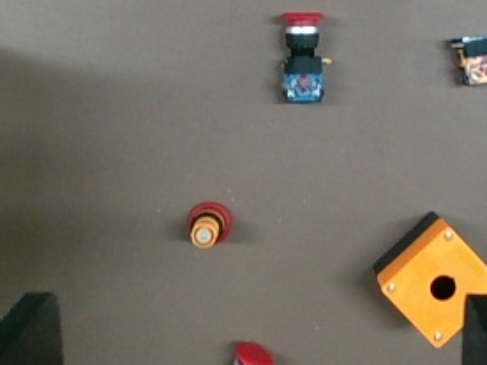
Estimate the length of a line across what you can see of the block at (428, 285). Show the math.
Real span ≈ 7.8 cm
Endpoints: (400, 313), (469, 247)
Apparent span = √((469 - 400)² + (313 - 247)²) = 95 px
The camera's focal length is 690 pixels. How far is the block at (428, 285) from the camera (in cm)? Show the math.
Distance = focal length × real span / apparent span = 690 × 7.8 / 95 = 56.7 cm
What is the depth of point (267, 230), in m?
0.616
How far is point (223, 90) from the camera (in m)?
0.610
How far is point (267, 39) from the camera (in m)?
0.610
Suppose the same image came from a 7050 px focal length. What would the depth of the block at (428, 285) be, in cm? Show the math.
Distance = focal length × real span / apparent span = 7050 × 7.8 / 95 = 578.8 cm
